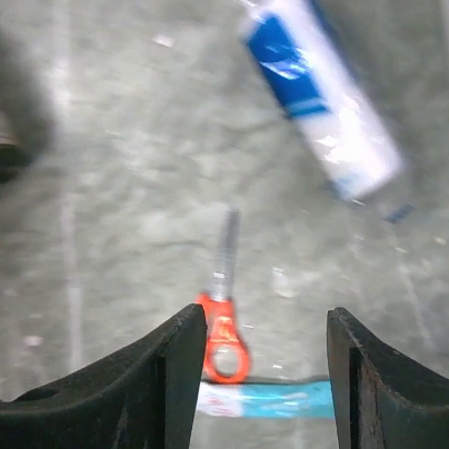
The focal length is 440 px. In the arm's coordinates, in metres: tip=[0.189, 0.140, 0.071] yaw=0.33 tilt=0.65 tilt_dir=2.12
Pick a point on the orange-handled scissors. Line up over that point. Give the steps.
Orange-handled scissors: pixel (222, 318)
Going straight down, the gripper lands at: (297, 266)
Gap right in the image ≈ -0.037 m
Gap up in the image ≈ -0.028 m
Image right, in the arm's axes = (cos(yaw), sin(yaw)) = (cos(0.33), sin(0.33)) = (0.946, 0.324)
Image up, in the arm's axes = (-sin(yaw), cos(yaw)) = (-0.324, 0.946)
Move = gap right × image right + gap up × image up = -0.037 × (0.946, 0.324) + (-0.028) × (-0.324, 0.946) = (-0.026, -0.038) m
Goal = tip + move = (0.189, 0.140) + (-0.026, -0.038) = (0.163, 0.102) m
Length of the move = √((-0.026)² + (-0.038)²) = 0.046 m
Lined up to begin with (within 0.02 m)? 0.046 ≥ 0.02, so no
